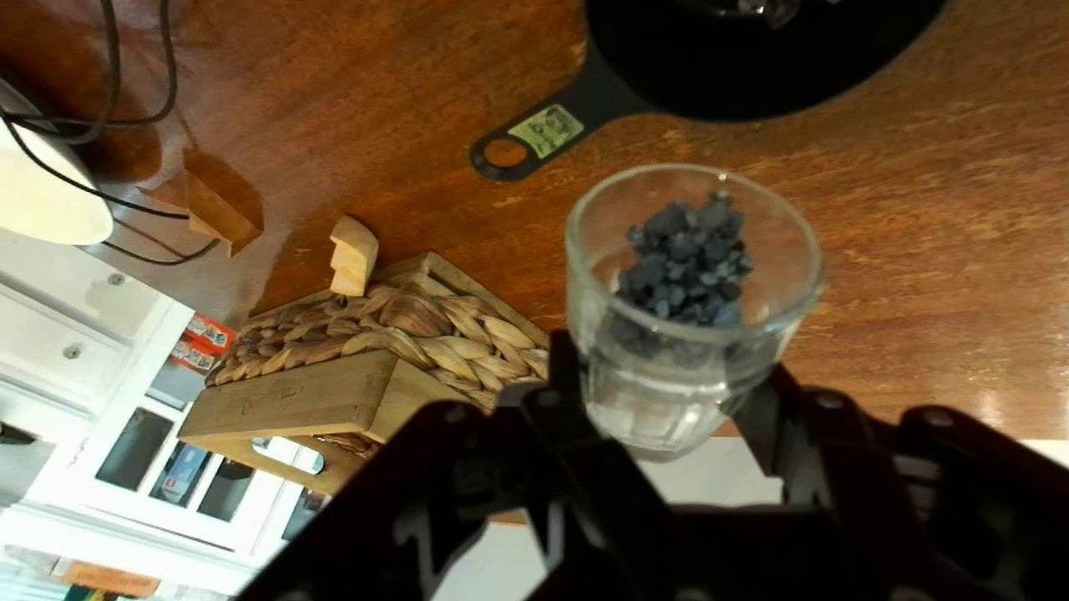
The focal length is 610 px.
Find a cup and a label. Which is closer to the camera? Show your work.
Cup: pixel (673, 374), depth ≈ 13.0 cm
Label: pixel (551, 126), depth ≈ 21.0 cm
Compare the depths: 13.0 < 21.0
Closer to the camera: cup
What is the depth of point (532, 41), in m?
0.228
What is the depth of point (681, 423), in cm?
14.5
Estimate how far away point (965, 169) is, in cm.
22.7
